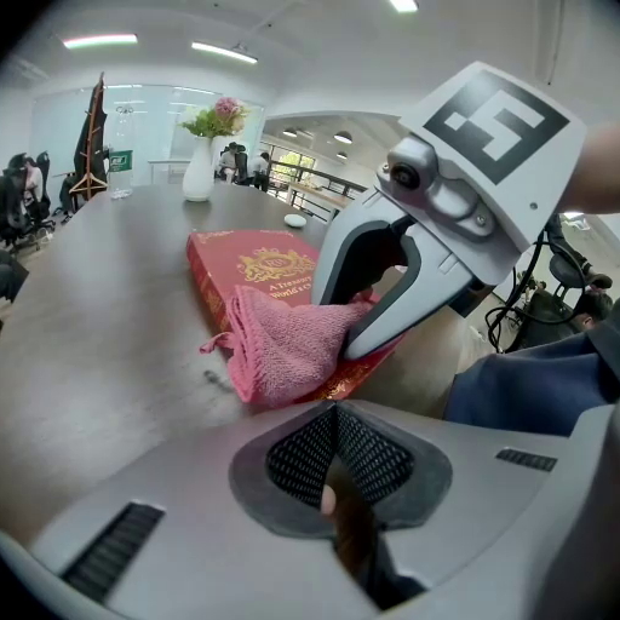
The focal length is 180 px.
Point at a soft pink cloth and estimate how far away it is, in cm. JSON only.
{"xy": [286, 348], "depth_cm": 10.6}
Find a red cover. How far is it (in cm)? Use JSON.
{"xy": [270, 262], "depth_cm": 21.7}
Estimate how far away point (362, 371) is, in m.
0.142
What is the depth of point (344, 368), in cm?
13.6
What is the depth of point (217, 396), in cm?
12.2
